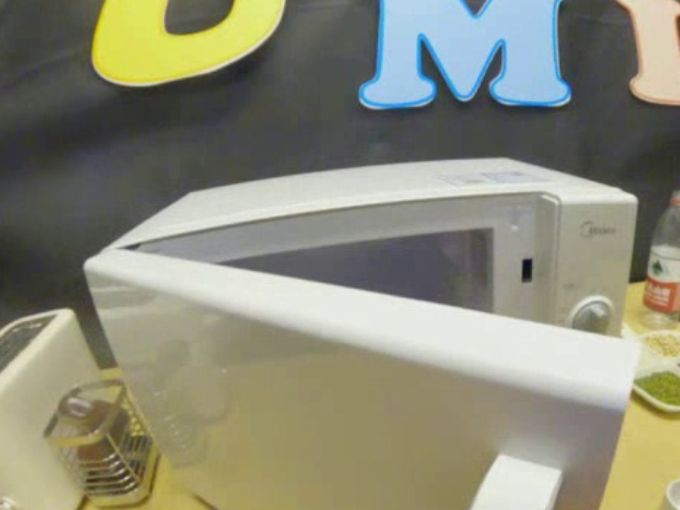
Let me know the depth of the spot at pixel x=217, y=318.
The camera is 19.4 centimeters from the spot at pixel x=217, y=318.
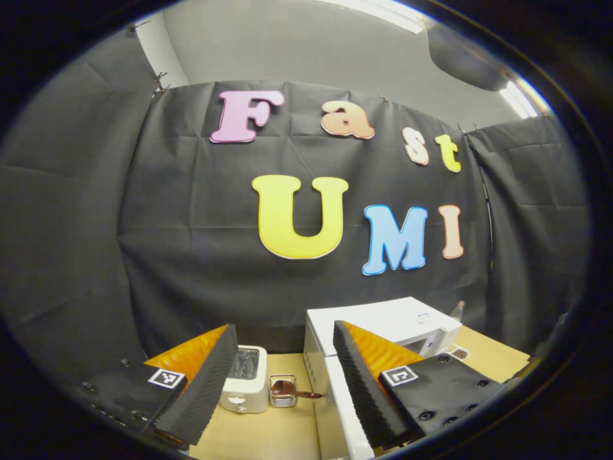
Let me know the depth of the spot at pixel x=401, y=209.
The camera is 81.9 centimeters from the spot at pixel x=401, y=209.
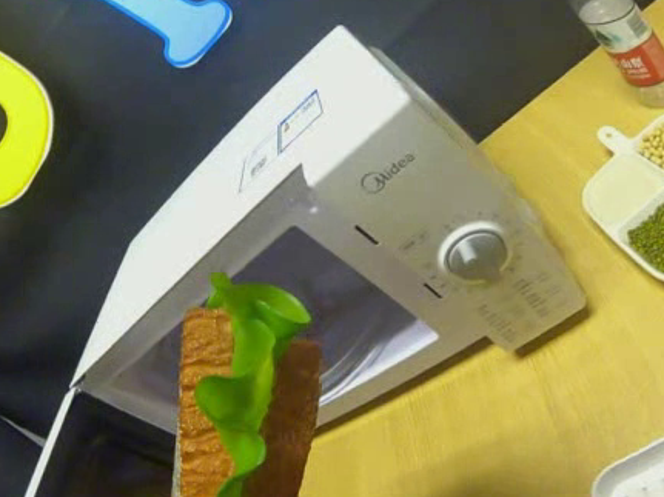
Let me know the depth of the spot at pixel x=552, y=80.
The camera is 57.1 centimeters from the spot at pixel x=552, y=80.
